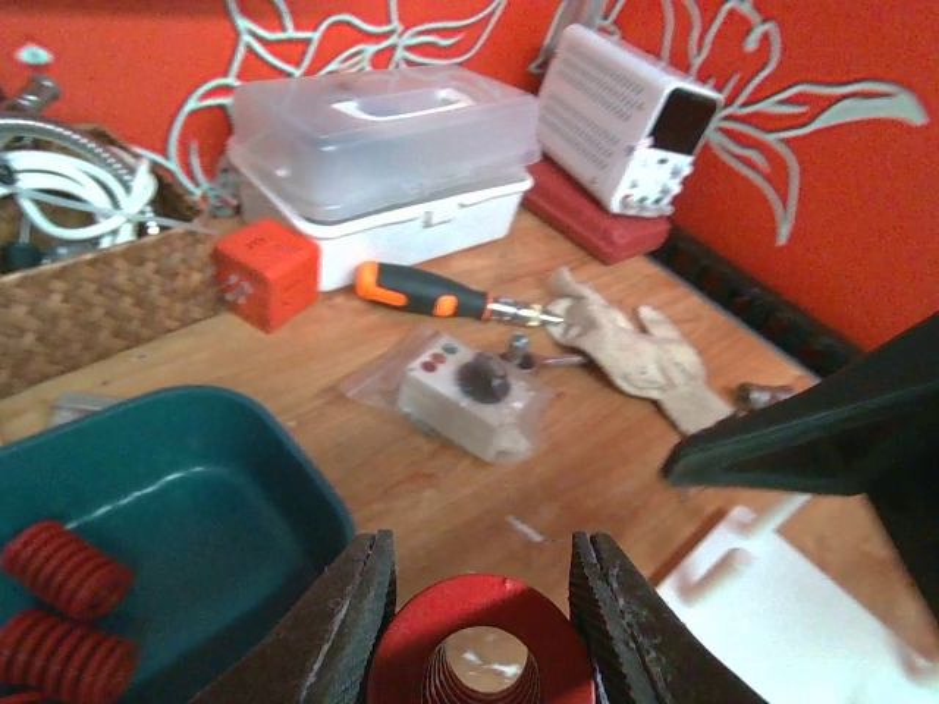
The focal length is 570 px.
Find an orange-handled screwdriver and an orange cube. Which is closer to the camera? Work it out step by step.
Orange-handled screwdriver: pixel (424, 291), depth ≈ 49.1 cm
Orange cube: pixel (263, 276), depth ≈ 41.6 cm
Comparison: 41.6 < 49.1
Closer to the camera: orange cube
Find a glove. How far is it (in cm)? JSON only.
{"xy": [638, 345], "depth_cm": 50.9}
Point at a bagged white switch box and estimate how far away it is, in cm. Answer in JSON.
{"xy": [467, 395], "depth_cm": 39.8}
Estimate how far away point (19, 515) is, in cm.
28.7
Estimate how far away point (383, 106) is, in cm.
48.0
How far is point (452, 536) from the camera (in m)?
0.363
